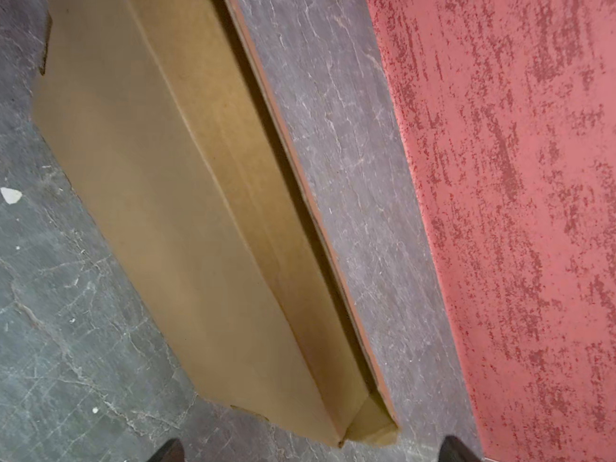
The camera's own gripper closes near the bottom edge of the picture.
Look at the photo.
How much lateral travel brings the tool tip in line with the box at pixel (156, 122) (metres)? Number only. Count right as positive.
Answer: -0.051
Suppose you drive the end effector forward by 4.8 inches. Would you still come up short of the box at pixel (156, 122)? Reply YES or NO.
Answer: NO
